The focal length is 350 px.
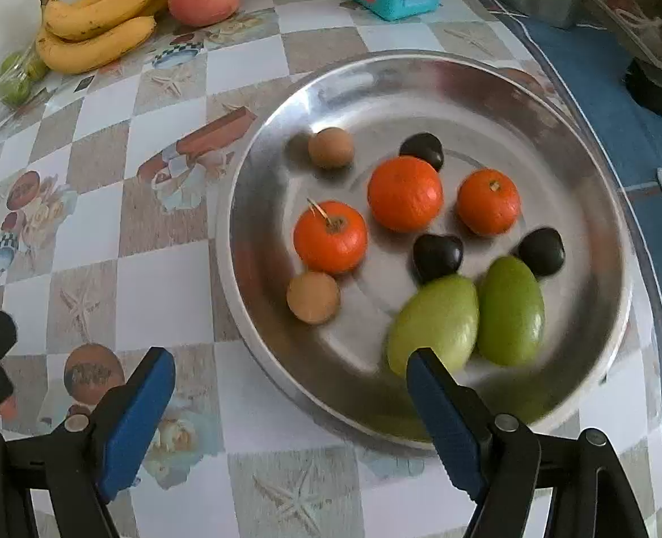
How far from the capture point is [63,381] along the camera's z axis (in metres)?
0.173

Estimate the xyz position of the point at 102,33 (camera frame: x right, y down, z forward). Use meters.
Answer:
(-0.231, -0.249, 0.243)

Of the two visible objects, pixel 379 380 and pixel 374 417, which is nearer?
pixel 374 417

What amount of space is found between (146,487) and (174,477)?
2.2cm

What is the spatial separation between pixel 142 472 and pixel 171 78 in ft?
0.994

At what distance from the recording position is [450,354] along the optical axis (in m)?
0.141

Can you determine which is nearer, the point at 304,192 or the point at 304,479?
the point at 304,479

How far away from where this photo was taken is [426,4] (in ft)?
0.812

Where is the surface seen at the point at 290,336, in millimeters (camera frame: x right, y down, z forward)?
(-19, 33, 165)

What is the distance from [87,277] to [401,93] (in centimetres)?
25.0

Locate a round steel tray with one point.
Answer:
(590,186)

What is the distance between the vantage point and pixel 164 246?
199 mm

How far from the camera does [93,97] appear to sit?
249 millimetres

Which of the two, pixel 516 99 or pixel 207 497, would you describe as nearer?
pixel 207 497

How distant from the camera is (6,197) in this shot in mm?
226

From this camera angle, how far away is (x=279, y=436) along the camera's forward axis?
163mm

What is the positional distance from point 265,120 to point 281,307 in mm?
106

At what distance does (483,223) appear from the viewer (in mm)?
171
